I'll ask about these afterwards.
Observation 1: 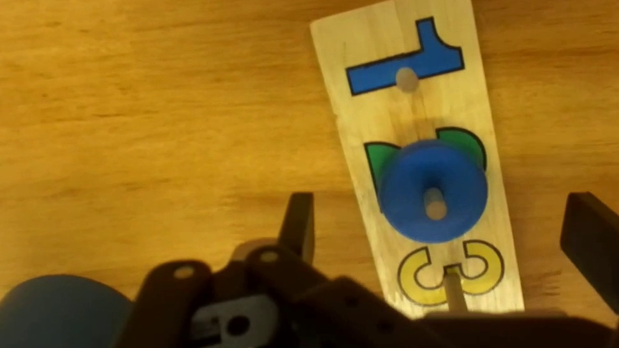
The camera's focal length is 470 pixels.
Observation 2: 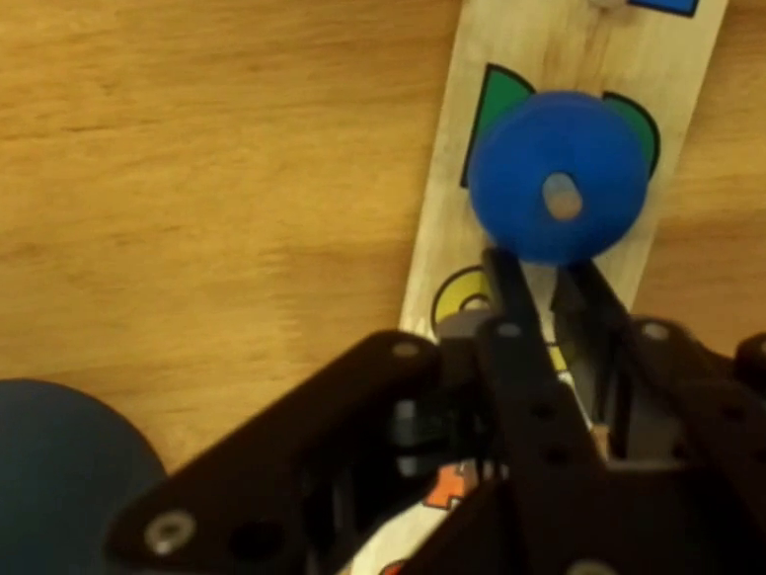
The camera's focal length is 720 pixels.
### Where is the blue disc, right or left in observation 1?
right

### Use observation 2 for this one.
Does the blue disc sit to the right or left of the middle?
right

